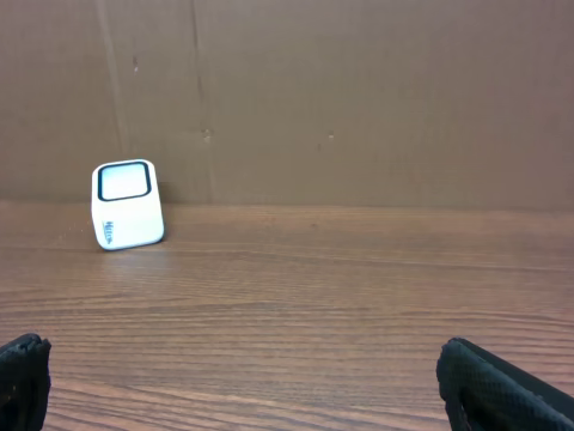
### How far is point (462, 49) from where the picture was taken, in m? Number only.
0.528

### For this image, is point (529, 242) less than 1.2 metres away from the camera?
yes

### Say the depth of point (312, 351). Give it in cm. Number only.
35.0

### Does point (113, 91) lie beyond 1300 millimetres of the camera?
no

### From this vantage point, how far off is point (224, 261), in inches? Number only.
19.2

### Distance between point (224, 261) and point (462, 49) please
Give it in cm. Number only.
41.7

